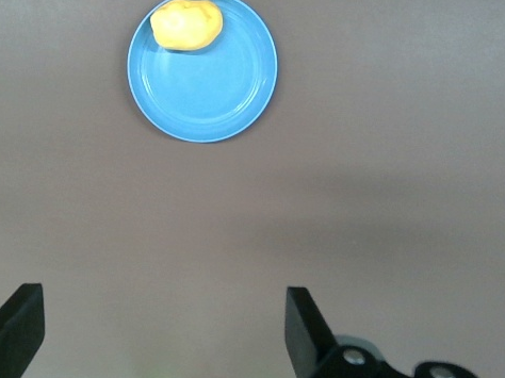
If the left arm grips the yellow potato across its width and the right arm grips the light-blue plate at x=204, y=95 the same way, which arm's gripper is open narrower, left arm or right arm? left arm
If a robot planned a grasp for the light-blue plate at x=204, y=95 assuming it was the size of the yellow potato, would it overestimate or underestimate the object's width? underestimate
